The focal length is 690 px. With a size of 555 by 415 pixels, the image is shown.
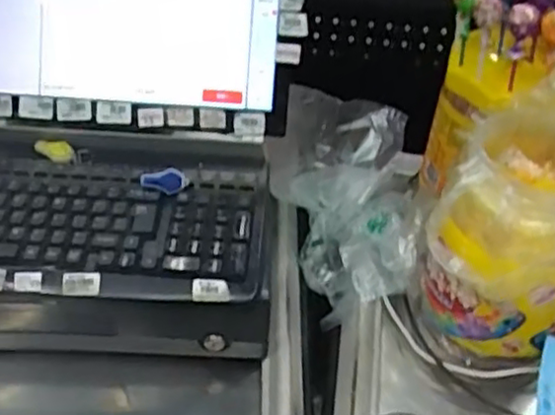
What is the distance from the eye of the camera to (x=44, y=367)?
2.225ft

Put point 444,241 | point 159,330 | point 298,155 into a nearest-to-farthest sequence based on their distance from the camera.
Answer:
1. point 444,241
2. point 159,330
3. point 298,155

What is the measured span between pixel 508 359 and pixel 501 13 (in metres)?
0.307

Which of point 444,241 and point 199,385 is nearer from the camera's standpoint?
point 444,241

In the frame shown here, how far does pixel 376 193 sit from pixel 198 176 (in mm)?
228

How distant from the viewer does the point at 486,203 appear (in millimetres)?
547

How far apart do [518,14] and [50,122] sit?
16.91 inches

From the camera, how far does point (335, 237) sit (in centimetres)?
78.4

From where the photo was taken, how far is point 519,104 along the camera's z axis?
62.2 cm

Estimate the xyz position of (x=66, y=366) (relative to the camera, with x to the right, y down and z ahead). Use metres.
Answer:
(-0.211, 0.159, 0.678)

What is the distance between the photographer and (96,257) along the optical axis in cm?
59.9

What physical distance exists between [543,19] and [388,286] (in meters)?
0.298

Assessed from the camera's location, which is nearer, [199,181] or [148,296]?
[148,296]

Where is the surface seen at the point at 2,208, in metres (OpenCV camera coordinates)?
(-0.257, 0.001, 0.635)

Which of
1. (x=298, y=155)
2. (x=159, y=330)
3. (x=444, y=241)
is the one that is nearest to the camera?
(x=444, y=241)

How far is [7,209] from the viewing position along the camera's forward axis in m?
0.633

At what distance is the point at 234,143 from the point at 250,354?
0.666 feet

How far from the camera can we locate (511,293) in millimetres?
570

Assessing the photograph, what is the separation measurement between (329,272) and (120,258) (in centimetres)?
27.5

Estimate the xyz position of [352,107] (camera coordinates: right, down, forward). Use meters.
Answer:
(0.084, -0.112, 0.795)

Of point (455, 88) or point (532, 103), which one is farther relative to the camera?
point (455, 88)

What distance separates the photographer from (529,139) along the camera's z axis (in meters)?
0.642

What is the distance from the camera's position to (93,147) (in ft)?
2.258
